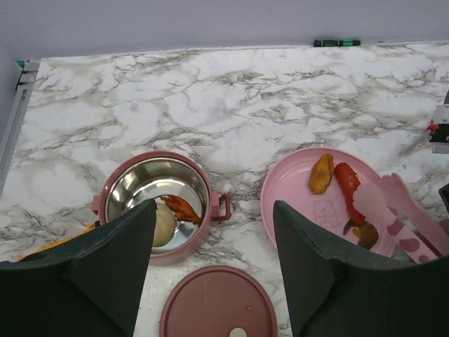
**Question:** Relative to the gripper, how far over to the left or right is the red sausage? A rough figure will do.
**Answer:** 19 centimetres to the right.

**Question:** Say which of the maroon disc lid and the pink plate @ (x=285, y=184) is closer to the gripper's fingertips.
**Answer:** The maroon disc lid.

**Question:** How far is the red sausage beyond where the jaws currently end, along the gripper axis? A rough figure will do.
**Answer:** Around 18 centimetres.

